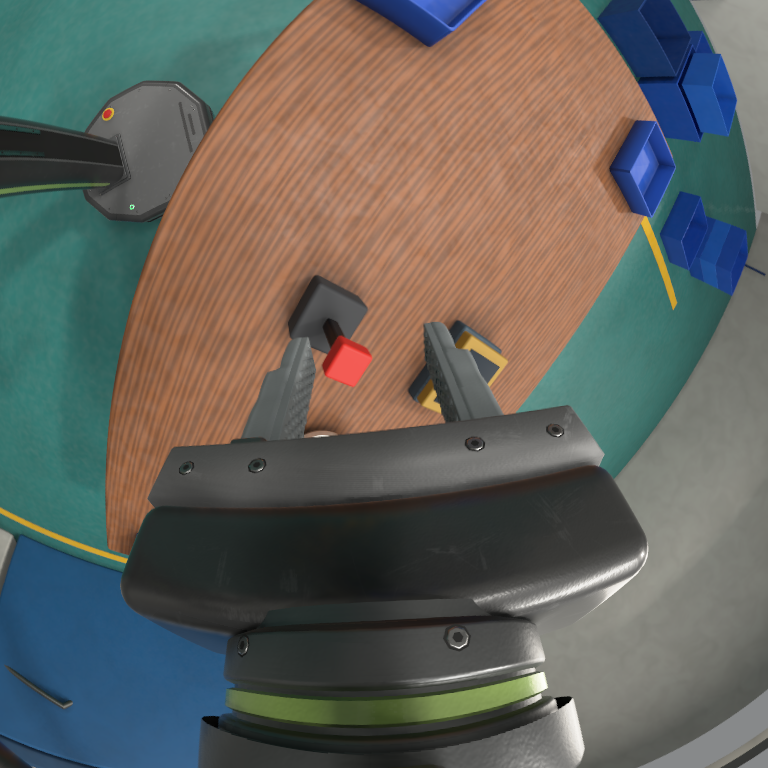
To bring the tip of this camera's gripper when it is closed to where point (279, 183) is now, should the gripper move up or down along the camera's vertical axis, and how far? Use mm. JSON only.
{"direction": "up", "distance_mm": 340}

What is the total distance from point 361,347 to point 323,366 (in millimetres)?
61

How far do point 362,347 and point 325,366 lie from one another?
0.06 metres

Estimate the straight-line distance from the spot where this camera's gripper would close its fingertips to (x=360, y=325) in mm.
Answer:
549

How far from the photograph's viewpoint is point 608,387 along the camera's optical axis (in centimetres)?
258.7

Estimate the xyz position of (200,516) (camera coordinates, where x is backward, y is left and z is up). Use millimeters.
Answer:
(-59, 39, -28)

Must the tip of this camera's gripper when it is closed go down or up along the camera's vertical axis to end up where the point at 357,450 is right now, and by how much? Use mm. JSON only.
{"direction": "down", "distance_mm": 33}

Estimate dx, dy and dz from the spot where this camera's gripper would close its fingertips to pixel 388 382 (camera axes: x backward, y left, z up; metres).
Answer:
(-0.638, -0.019, -0.015)

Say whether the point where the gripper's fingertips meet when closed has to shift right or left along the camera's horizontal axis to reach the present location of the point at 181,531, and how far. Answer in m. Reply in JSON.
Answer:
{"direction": "left", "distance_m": 0.035}

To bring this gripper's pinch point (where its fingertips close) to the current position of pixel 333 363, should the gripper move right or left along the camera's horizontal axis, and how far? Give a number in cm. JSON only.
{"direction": "left", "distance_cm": 6.1}

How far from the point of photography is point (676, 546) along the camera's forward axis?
2.83 metres

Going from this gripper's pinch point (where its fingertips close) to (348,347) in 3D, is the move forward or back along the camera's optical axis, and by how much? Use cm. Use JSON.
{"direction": "forward", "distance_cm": 28.1}

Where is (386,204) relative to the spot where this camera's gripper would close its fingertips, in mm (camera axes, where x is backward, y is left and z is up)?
(-414, -13, 329)

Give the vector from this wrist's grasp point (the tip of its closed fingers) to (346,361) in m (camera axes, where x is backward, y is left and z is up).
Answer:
(-0.291, 0.044, 0.013)

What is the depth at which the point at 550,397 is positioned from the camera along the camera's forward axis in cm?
232.8

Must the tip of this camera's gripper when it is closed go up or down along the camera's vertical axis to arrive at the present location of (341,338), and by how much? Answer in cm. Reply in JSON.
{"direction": "up", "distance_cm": 4.5}

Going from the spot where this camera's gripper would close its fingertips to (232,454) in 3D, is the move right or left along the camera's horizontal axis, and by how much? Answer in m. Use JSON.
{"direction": "left", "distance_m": 0.030}

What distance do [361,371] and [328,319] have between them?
158 mm

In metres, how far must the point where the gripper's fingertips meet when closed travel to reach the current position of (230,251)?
0.52

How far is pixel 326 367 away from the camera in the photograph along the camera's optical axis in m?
0.46
